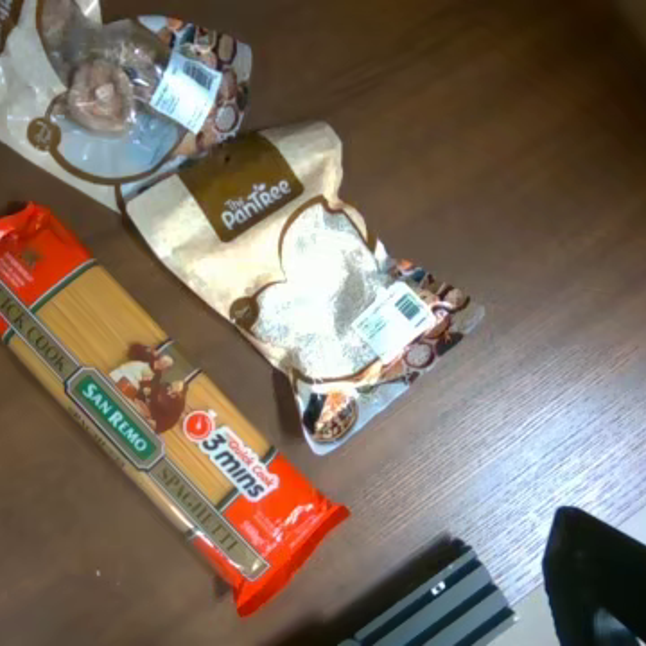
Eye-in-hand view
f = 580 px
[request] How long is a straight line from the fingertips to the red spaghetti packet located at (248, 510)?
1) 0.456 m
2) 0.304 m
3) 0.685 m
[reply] 2)
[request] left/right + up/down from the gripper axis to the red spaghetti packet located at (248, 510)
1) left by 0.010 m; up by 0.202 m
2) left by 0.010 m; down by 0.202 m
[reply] 2)
